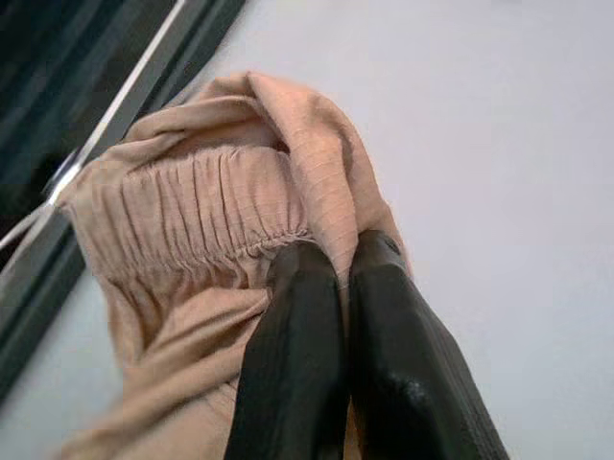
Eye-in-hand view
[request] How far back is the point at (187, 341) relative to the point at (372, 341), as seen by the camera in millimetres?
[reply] 48 mm
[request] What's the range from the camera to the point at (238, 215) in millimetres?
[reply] 108 mm
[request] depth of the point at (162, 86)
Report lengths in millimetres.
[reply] 734 mm
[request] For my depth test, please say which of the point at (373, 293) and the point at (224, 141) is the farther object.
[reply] The point at (224, 141)
